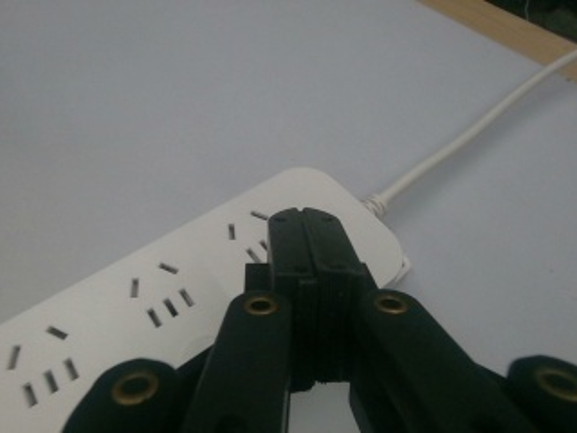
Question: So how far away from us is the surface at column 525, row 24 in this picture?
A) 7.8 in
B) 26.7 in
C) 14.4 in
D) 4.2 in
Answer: C)

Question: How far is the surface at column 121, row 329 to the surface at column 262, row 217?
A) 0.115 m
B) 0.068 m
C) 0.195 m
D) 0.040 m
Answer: B)

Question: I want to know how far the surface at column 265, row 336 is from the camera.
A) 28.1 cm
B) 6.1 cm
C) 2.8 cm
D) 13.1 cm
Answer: B)

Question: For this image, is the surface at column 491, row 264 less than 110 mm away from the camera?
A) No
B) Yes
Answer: A)

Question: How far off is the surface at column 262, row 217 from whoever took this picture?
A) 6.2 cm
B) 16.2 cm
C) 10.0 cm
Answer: B)

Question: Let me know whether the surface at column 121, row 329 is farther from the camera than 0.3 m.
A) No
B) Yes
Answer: A)

